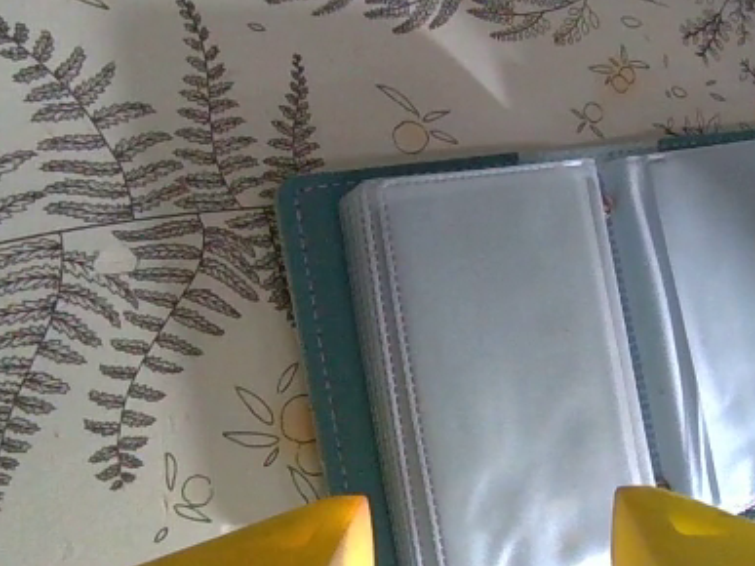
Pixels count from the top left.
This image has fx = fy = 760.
[request] If the end effector travels 3.6 cm straight along where it's pointed, does it stop short of the teal card holder at 311,367? (yes/no)
[reply] yes
[request] Does the teal card holder at 311,367 appear on the right-hand side relative to the gripper? (yes/no)
[reply] no
